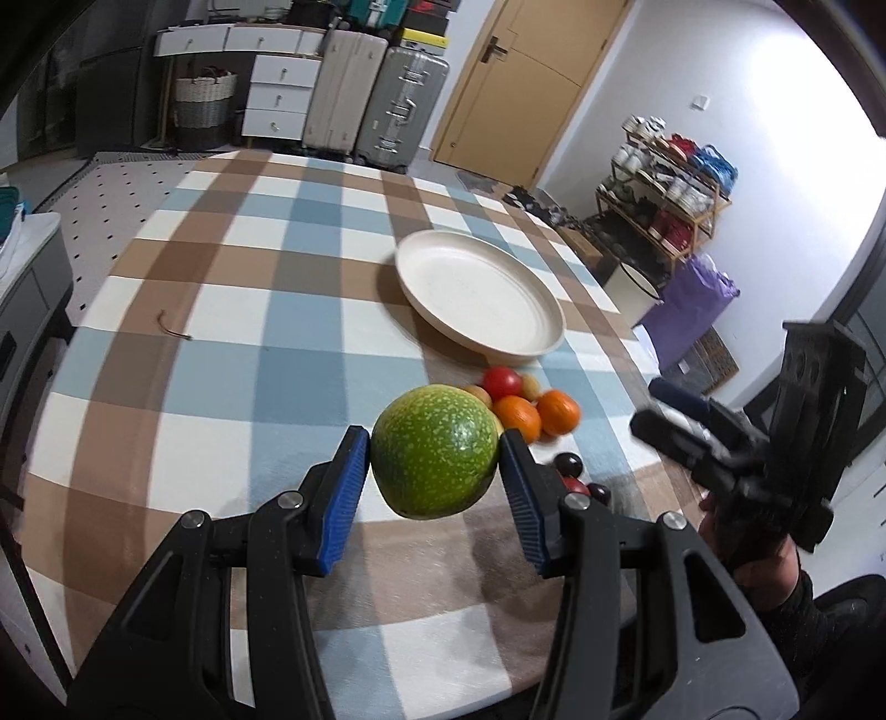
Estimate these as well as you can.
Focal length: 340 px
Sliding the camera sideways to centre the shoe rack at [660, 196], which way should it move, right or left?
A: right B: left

A

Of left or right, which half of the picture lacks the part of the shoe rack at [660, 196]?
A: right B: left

B

